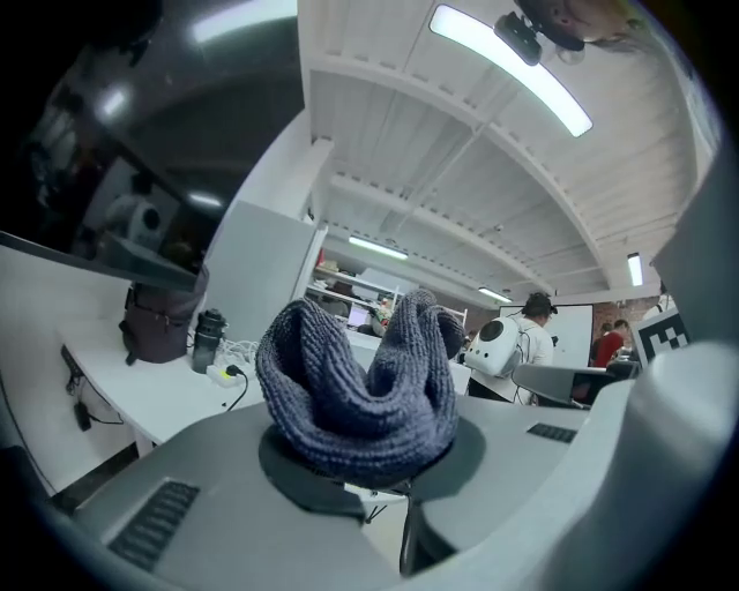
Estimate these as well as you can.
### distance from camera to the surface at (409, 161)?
~1.74 m

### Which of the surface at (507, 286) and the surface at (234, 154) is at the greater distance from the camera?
The surface at (507, 286)

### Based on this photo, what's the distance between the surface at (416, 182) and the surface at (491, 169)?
~0.95 m

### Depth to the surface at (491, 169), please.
~1.45 m

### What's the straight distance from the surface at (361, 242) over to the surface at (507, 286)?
~4.02 m

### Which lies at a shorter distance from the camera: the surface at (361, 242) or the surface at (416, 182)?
The surface at (416, 182)

